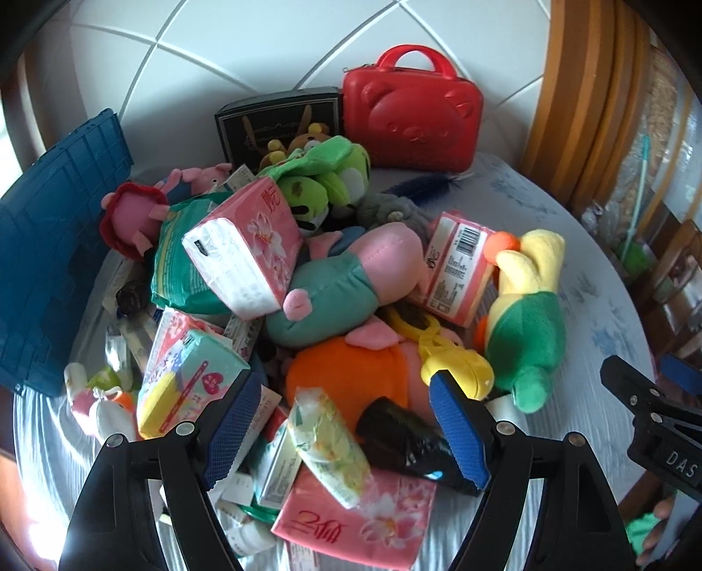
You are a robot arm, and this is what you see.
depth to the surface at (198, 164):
63 centimetres
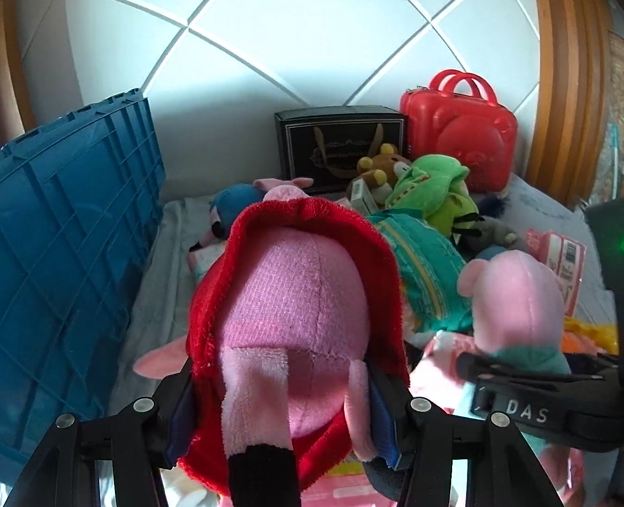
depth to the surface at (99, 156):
25 centimetres
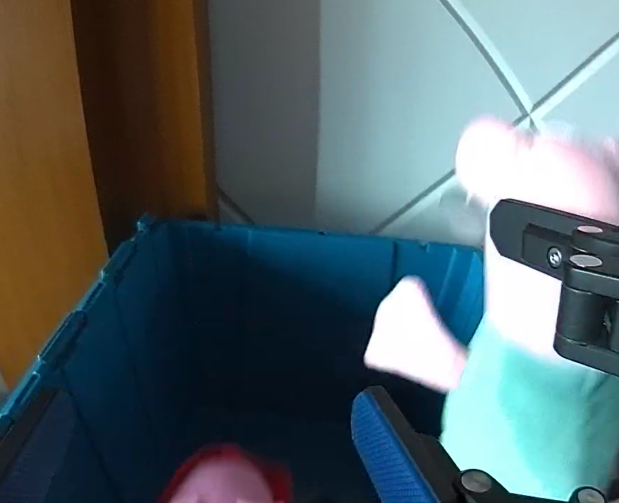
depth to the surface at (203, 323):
55 centimetres
